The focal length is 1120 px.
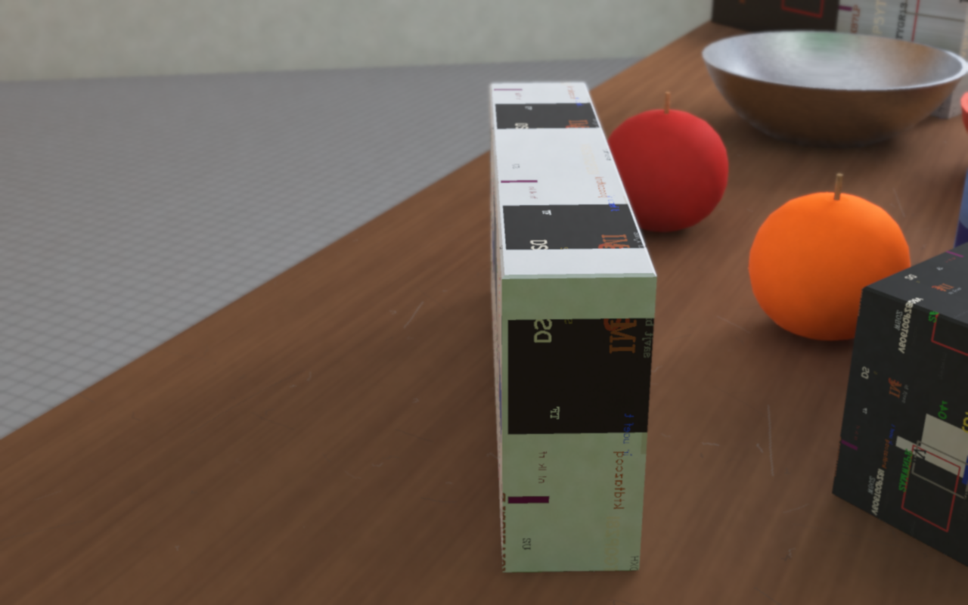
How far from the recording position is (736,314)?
1.560 ft

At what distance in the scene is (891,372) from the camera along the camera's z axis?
0.325 meters

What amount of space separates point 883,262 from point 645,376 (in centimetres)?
16.9

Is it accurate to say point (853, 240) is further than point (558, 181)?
Yes

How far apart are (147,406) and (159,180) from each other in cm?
231.6

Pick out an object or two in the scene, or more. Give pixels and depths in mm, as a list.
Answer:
- bowl [832, 68]: 762 mm

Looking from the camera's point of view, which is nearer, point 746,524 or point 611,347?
point 611,347

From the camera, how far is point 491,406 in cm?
40.9

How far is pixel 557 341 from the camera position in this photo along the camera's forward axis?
11.45 inches

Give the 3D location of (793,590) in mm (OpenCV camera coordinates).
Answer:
(87, 81, 315)

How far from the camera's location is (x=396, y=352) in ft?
1.468

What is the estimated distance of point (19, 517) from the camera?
13.77 inches

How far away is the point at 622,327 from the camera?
289mm

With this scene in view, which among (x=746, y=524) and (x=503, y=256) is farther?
(x=746, y=524)

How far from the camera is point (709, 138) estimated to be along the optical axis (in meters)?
0.537

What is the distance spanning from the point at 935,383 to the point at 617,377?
9.3 centimetres

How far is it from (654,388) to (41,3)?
343.8 cm

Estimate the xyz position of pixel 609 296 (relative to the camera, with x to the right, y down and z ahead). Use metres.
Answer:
(0.032, -0.002, 0.286)
